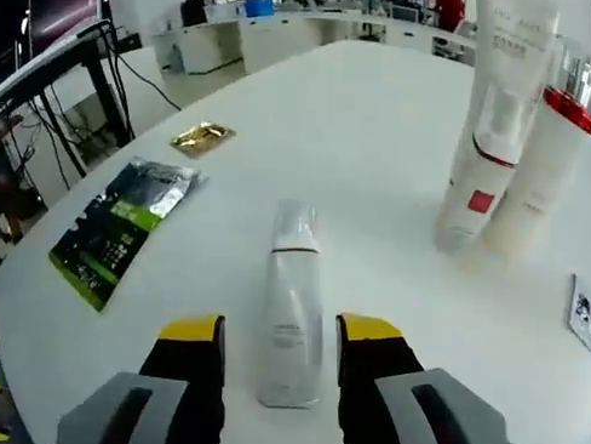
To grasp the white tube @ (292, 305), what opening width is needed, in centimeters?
3 centimeters.
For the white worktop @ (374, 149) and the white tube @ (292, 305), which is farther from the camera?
The white worktop.
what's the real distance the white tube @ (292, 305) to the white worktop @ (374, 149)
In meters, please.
0.19 meters.
